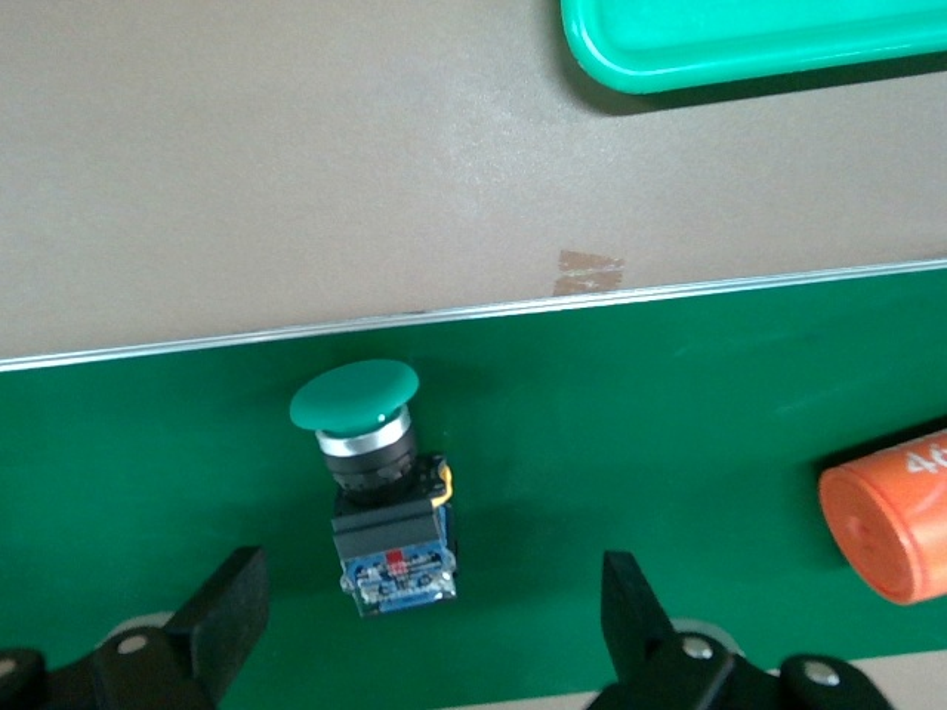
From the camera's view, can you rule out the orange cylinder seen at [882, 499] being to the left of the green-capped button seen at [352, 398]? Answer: yes
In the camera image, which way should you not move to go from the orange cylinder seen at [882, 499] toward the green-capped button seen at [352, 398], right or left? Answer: right
